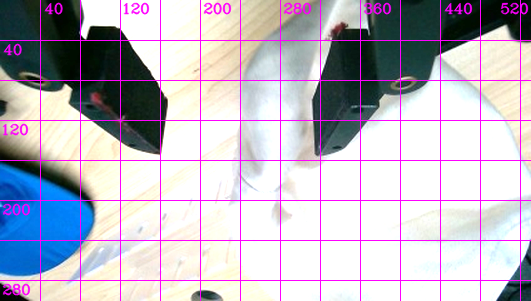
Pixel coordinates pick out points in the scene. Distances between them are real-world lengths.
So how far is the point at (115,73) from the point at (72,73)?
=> about 0.4 inches
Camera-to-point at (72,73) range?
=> about 2.7 inches
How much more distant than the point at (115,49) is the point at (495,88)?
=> about 6.1 inches
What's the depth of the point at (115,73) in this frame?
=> about 3.0 inches
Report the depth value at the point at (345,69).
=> about 2.9 inches
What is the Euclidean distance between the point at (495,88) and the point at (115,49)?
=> about 11.2 inches
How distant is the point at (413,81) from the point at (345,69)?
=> about 0.7 inches
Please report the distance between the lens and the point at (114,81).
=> about 3.0 inches
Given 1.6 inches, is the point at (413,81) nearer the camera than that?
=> no
